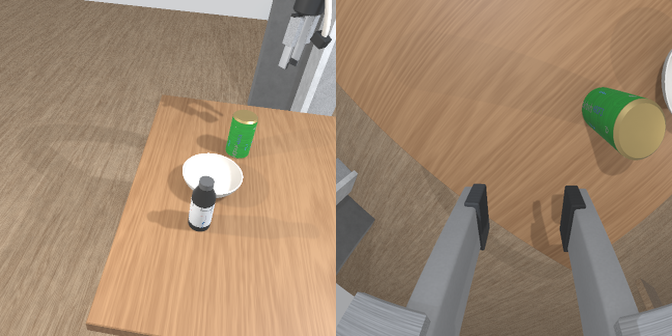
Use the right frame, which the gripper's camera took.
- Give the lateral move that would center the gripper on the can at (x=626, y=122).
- Right: 9.5 centimetres
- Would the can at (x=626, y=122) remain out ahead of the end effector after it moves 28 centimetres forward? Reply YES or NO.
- NO
